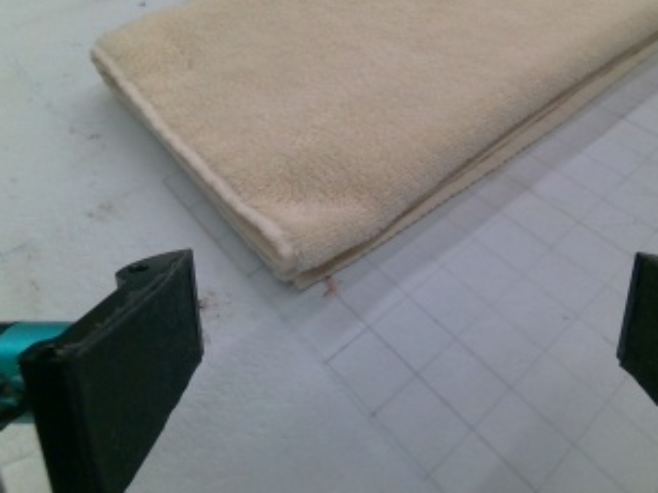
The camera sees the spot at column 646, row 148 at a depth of 21.7 centimeters.
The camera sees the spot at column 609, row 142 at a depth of 22.1 centimeters.
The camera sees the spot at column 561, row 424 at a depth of 14.2 centimeters.
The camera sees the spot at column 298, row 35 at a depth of 24.6 centimeters.
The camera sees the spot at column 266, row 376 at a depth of 15.8 centimeters.
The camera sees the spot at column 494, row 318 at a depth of 16.6 centimeters.
